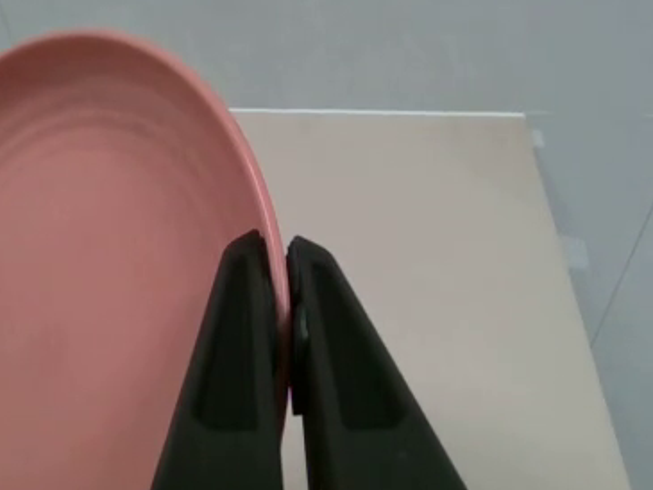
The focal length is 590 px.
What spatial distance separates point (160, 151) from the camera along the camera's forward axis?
147 millimetres

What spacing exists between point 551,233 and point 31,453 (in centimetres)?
45.9

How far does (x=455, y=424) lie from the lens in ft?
1.21

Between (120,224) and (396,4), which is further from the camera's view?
(396,4)

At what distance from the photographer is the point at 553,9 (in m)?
0.61

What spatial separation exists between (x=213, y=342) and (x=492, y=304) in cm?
38.8

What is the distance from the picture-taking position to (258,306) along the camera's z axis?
9.8cm

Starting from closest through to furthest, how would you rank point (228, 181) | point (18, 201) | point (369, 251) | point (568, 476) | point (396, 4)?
point (228, 181)
point (18, 201)
point (568, 476)
point (369, 251)
point (396, 4)

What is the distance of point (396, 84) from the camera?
67.6 centimetres

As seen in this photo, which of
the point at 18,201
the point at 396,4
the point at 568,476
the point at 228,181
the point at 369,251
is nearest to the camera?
the point at 228,181

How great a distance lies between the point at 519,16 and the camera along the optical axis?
0.62 meters

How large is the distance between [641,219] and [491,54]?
0.918 ft

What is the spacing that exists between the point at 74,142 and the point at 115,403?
7.4 cm

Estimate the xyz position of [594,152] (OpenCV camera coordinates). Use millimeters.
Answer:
(291, -101, 704)

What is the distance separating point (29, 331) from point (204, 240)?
0.07 m

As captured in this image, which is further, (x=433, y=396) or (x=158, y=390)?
(x=433, y=396)

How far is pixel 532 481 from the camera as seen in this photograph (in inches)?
13.38

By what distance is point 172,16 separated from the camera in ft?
2.14

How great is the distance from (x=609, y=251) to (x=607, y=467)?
0.49m

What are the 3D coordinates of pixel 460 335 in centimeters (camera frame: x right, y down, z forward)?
(9.1, 6.4, 42.8)

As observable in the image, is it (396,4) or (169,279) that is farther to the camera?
(396,4)

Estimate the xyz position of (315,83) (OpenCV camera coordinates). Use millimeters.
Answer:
(-17, -185, 684)

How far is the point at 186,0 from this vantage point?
0.64m
